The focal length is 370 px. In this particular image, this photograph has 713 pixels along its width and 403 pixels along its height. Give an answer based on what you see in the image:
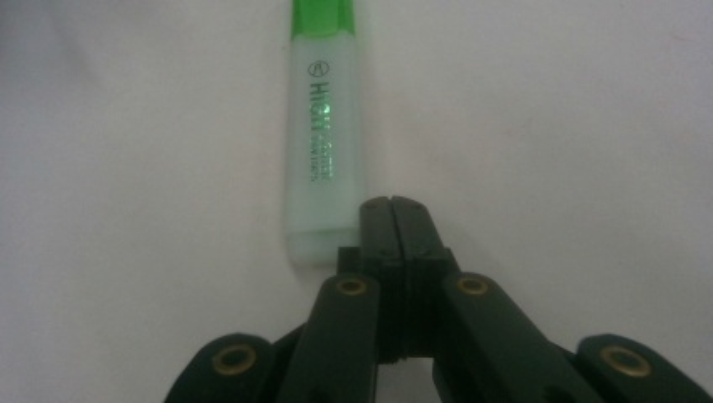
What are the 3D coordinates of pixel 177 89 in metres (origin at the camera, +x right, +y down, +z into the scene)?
(-0.073, -0.045, 0.148)

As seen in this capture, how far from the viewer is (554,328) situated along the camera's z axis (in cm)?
10.7

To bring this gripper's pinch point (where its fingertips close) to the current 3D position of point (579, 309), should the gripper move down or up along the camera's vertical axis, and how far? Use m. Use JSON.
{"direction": "down", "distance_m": 0.026}

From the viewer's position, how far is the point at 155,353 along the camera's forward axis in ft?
0.367

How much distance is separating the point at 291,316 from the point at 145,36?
0.457ft

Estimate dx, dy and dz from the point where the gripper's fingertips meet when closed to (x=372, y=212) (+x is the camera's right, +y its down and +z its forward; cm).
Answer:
(-0.5, -0.4, -1.9)

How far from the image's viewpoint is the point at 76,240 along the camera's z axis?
12.7cm

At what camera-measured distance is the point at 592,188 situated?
121mm

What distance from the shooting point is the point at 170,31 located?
160mm

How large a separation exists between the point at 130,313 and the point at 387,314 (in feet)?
0.295

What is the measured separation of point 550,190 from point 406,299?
0.076m

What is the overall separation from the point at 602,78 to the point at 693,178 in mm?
46

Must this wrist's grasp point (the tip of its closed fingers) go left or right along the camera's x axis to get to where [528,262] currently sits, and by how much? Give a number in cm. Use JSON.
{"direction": "right", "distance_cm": 4.5}

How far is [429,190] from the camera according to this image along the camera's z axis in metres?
0.125

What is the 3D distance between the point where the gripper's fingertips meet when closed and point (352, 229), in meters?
0.020

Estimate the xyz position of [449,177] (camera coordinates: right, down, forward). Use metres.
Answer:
(0.032, -0.008, 0.126)

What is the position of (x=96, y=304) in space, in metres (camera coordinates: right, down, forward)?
(-0.085, 0.034, 0.119)

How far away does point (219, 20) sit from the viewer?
0.161 metres

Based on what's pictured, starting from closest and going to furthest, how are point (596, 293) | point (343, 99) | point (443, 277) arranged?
point (443, 277) → point (596, 293) → point (343, 99)

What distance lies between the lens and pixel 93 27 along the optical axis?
0.164 m

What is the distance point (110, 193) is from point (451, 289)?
0.417ft

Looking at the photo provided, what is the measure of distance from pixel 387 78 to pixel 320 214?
0.063m

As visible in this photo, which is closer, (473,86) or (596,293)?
(596,293)

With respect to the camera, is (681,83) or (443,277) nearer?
(443,277)

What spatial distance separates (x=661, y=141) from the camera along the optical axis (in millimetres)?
125

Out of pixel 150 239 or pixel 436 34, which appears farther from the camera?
pixel 436 34

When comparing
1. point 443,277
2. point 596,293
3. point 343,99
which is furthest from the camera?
point 343,99
